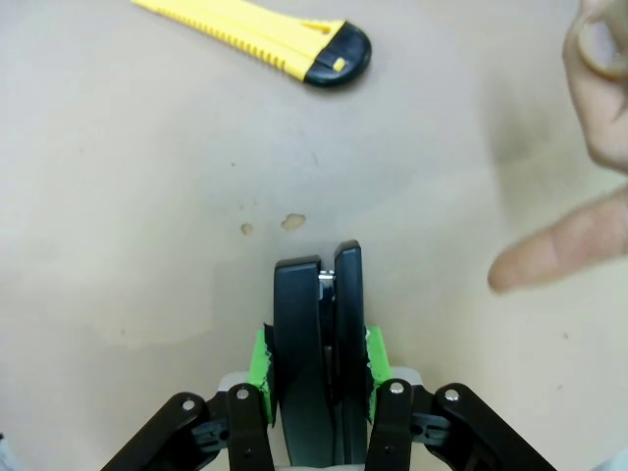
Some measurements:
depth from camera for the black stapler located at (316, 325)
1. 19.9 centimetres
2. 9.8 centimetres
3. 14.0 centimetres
3.
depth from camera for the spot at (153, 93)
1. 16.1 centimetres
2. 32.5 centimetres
1.
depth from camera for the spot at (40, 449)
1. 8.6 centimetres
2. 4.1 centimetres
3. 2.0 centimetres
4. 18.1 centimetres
4.
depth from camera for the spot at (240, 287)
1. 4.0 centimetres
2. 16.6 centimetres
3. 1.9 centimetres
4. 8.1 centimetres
2.
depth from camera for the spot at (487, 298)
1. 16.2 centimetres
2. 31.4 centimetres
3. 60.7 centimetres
1.
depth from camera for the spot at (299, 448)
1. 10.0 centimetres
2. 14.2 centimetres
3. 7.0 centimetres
2.
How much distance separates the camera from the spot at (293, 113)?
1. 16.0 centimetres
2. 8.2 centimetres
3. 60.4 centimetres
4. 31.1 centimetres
1.
